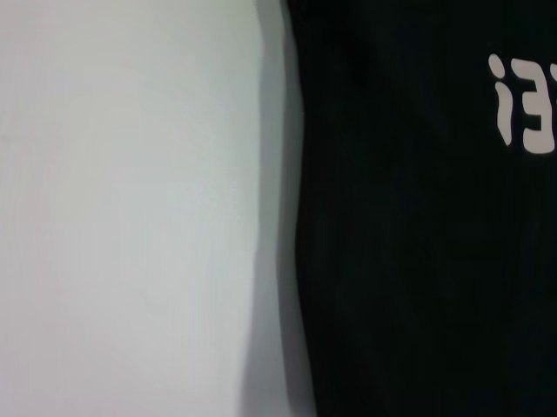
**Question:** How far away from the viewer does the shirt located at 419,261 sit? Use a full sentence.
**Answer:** In camera coordinates, the shirt located at 419,261 has a depth of 0.229 m.

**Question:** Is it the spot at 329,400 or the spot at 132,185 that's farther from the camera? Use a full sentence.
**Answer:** Between the spot at 329,400 and the spot at 132,185, the object deeper in the scene is the spot at 329,400.

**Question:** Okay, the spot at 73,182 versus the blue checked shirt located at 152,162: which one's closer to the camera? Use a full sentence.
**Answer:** I don't see the blue checked shirt anywhere in the frame.

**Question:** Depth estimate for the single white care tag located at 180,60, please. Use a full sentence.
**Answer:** This image doesn't seem to have a single white care tag in it.

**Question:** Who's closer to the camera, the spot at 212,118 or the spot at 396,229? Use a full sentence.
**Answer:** Out of the spot at 212,118 and the spot at 396,229, closest to the camera is the spot at 212,118.

